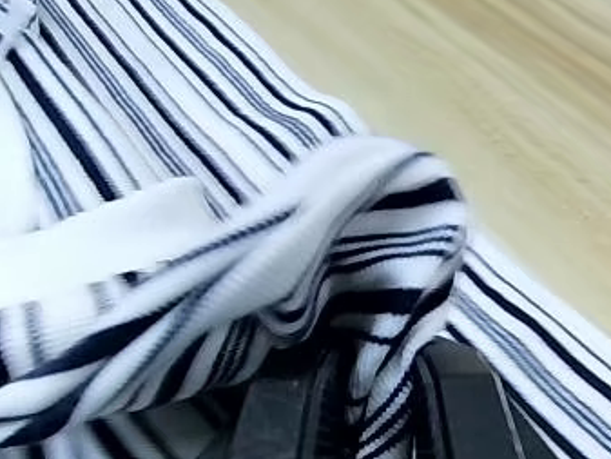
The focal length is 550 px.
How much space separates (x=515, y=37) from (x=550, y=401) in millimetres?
190

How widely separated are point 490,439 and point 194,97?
17.6cm

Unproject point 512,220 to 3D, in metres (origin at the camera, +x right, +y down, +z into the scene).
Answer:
(0.065, -0.003, 0.168)

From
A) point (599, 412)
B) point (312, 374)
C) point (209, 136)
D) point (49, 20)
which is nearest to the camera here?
point (312, 374)

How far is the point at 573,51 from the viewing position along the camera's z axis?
0.816 ft

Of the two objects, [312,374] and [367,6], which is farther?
[367,6]

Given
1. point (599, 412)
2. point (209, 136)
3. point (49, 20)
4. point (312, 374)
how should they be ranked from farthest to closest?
point (49, 20)
point (209, 136)
point (599, 412)
point (312, 374)

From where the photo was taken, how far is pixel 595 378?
0.409 ft

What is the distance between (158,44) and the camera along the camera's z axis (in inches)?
9.12

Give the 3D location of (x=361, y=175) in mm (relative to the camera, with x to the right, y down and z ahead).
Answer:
(8, -7, 76)

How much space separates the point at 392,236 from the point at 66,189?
13.4 centimetres

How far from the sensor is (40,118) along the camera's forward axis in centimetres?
20.9

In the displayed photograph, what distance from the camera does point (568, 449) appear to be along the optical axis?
111 millimetres

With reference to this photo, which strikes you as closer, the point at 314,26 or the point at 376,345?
the point at 376,345

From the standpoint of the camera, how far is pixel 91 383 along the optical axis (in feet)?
0.245

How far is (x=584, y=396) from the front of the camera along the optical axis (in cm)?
12.1

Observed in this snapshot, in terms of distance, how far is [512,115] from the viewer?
0.692ft

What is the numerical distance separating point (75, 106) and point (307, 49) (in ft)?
0.289

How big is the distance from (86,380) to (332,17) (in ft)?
0.715

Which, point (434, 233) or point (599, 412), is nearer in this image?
point (434, 233)

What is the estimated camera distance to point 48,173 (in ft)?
0.622

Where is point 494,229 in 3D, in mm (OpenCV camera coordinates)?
(58, 0, 165)

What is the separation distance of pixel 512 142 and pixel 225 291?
15.7 centimetres
